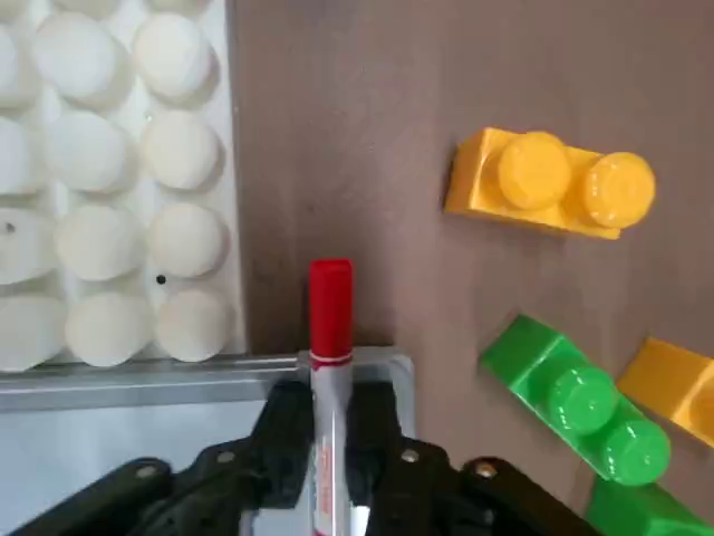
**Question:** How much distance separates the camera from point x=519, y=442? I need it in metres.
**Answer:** 0.214 metres.

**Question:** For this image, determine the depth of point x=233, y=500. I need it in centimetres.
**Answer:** 8.6 centimetres.

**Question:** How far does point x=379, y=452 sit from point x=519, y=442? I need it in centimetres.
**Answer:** 13.6 centimetres.

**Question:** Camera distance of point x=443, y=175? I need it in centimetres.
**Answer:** 19.5 centimetres.

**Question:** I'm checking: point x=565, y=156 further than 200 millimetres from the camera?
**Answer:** Nope.

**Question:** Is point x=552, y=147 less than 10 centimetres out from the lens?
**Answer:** Nope.

